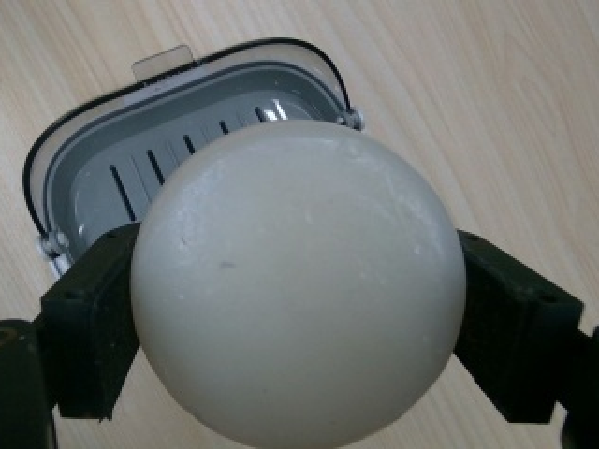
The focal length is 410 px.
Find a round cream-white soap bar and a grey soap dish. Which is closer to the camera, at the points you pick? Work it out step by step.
Round cream-white soap bar: at (298, 274), depth ≈ 7.1 cm
Grey soap dish: at (109, 152), depth ≈ 17.2 cm
Depths: 7.1 < 17.2
Closer: round cream-white soap bar
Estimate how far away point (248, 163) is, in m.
0.073
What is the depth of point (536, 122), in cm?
22.5
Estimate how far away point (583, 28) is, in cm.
22.9
